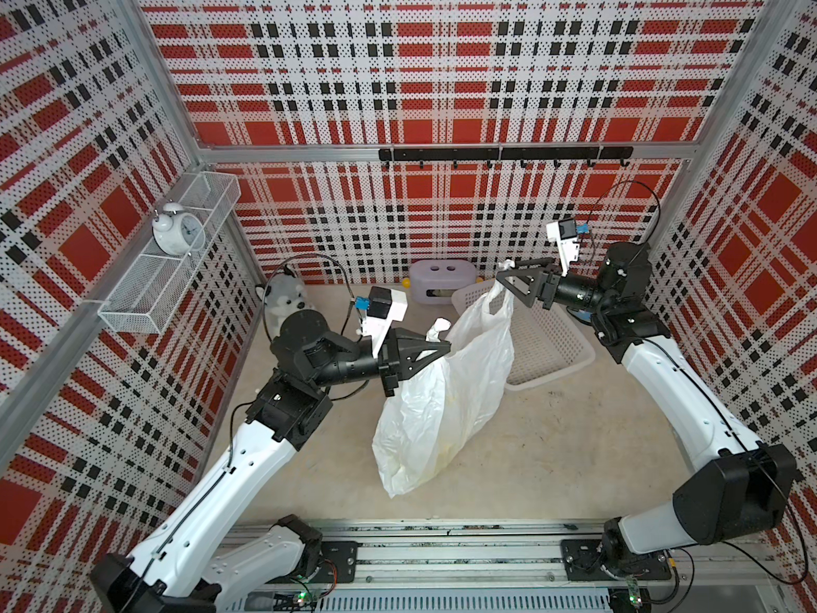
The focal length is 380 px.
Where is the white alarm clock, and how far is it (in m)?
(178, 232), 0.708 m
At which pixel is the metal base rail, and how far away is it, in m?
(444, 573), 0.743 m
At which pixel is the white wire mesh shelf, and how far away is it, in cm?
(144, 301), 69.2 cm
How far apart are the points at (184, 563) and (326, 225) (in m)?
0.889
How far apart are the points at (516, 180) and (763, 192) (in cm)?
51.6
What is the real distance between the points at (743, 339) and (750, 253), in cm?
18.2
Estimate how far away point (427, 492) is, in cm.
83.9
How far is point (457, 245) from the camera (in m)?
1.184
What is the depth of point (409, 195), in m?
1.030
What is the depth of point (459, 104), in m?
0.846
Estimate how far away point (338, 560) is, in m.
0.745
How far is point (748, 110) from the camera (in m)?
0.806
